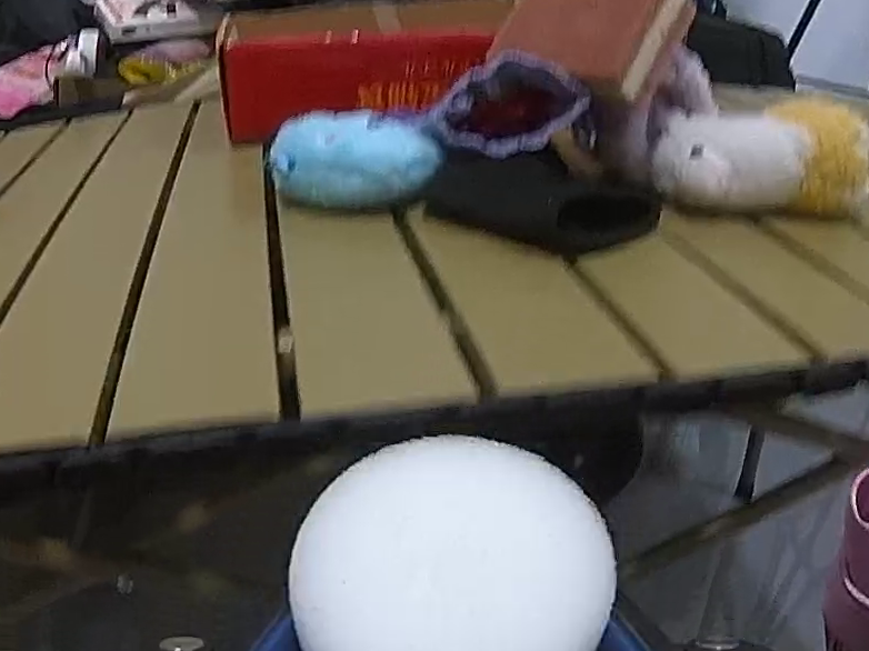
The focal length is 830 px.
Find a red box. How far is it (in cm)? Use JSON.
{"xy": [360, 67], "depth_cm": 51.6}
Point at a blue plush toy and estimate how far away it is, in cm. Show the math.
Pixel: (355, 163)
Opposite edges: (267, 160), (442, 160)
Size in the image = 442 − 267 = 175 px
Physical size ≈ 8.7 cm
Depth = focal length × physical size / size in the image = 830 × 8.7 / 175 = 41.3 cm
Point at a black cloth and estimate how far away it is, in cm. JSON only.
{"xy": [538, 206], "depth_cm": 34.5}
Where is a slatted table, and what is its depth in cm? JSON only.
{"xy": [71, 328], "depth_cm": 29.9}
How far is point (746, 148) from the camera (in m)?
0.388
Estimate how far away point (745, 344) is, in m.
0.284
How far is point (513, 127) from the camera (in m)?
0.408
